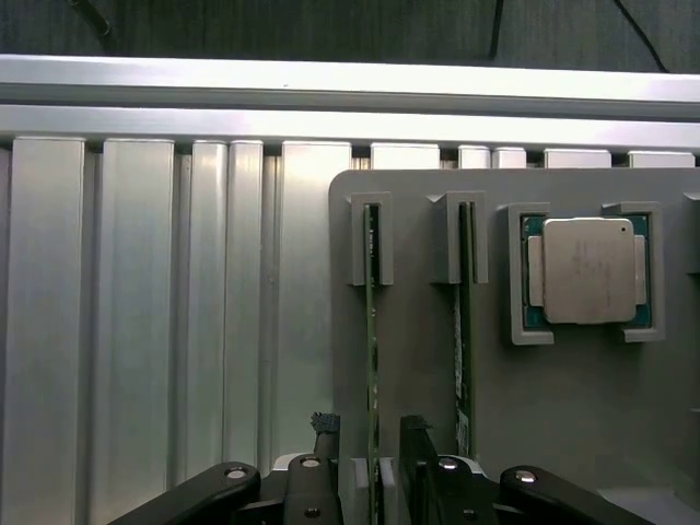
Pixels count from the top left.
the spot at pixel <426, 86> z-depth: 20 cm
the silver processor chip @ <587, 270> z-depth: 17 cm
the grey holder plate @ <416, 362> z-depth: 18 cm
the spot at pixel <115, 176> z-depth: 19 cm
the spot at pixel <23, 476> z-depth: 18 cm
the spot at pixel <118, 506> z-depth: 19 cm
